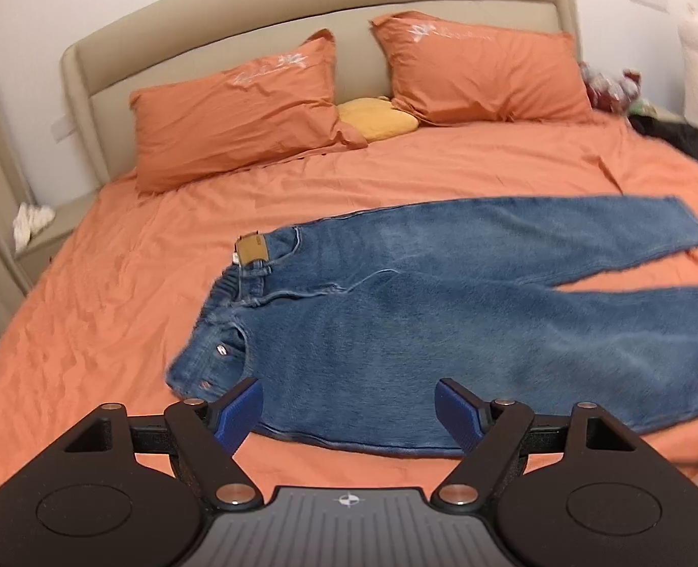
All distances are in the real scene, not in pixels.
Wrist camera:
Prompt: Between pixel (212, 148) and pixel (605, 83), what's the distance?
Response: 123.9 cm.

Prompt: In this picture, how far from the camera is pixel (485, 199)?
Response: 61.6 cm.

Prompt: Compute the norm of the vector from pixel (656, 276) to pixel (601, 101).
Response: 86.5 cm.

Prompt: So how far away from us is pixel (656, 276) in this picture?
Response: 42.4 cm.

